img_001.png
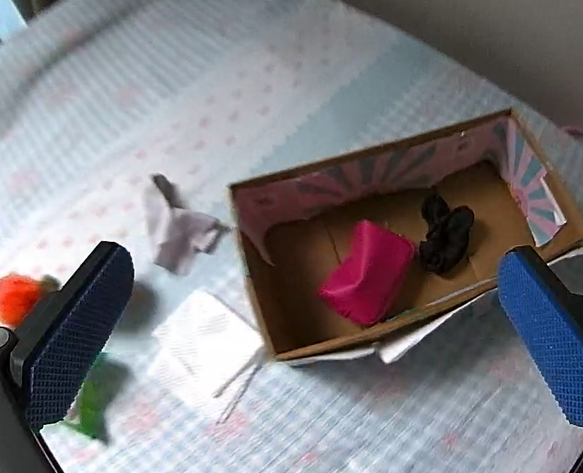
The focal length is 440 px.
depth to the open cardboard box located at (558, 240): 39 cm
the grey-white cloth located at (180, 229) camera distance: 49 cm
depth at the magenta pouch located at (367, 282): 42 cm
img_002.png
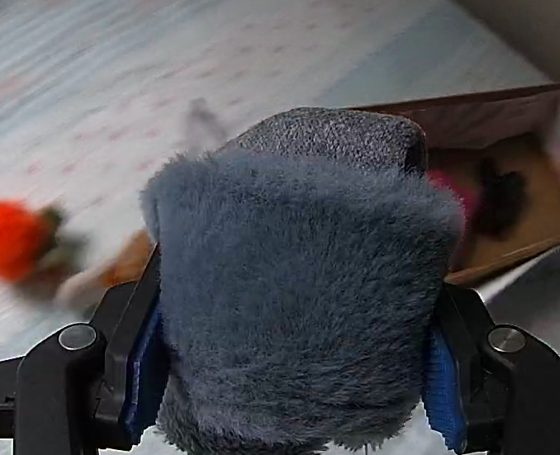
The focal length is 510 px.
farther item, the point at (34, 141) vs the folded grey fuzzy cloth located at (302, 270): the point at (34, 141)
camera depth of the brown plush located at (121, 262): 44 cm
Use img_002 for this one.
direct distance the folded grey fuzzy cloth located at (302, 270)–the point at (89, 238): 43 cm
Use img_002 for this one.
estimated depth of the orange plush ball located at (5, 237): 40 cm
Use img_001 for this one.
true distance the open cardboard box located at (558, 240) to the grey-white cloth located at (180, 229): 41 cm
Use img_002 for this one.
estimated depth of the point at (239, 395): 9 cm
